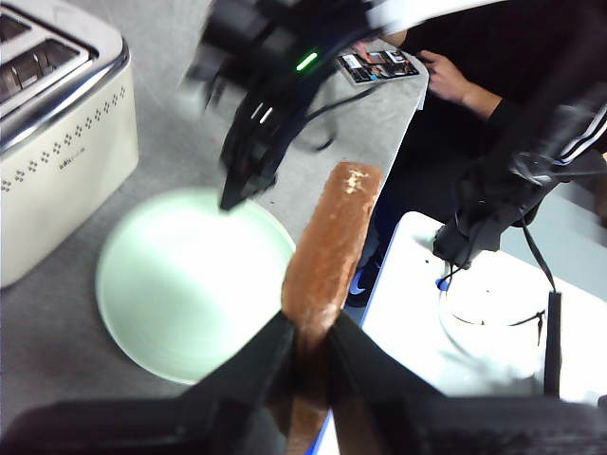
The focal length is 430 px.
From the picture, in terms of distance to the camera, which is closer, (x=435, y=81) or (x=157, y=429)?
(x=157, y=429)

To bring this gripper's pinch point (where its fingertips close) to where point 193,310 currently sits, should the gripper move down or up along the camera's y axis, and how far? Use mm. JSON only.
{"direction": "down", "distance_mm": 63}

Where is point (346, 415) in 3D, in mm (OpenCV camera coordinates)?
(8, 42, 96)

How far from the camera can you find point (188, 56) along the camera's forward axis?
71.8 centimetres

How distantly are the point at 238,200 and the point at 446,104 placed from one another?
807mm

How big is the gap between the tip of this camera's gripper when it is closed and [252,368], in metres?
0.045

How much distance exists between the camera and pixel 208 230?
52.0 centimetres

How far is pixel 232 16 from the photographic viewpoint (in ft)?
1.014

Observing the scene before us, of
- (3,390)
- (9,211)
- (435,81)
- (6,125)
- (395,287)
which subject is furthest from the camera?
(435,81)

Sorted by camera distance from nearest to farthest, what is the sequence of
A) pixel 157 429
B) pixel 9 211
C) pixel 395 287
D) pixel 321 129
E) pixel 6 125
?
pixel 157 429, pixel 6 125, pixel 9 211, pixel 395 287, pixel 321 129

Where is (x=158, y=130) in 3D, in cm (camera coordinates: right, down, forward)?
(-21.5, -13.9, 61.2)

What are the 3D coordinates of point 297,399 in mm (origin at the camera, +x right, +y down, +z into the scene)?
(-3, 45, 114)

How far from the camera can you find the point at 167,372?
16.26 inches

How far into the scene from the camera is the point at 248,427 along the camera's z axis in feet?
0.241

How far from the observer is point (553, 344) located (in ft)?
1.324

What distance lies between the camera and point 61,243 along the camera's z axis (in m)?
0.471

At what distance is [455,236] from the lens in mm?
577

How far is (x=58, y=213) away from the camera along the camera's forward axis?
1.411 feet

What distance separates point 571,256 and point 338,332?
1.907 meters

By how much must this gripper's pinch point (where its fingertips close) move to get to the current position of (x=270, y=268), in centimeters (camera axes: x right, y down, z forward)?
(-4.8, 2.3, 38.9)

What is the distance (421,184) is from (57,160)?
823 mm

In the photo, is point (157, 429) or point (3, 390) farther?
point (3, 390)

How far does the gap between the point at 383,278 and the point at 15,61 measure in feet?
1.499

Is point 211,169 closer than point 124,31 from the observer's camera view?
Yes

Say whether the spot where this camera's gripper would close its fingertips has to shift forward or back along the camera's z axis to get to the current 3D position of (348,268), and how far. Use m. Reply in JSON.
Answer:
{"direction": "back", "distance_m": 0.019}

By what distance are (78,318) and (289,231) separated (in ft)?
0.857

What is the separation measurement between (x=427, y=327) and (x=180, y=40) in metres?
0.609
